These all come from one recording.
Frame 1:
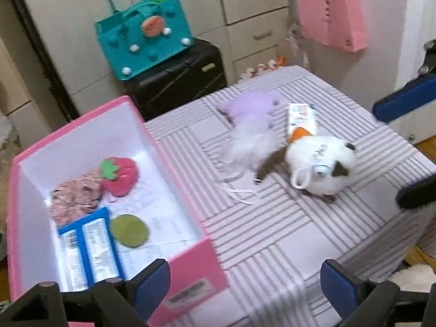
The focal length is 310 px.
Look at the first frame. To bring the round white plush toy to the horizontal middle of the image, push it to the left.
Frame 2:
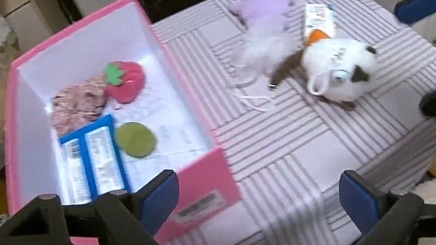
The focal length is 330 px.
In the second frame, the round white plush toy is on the right.
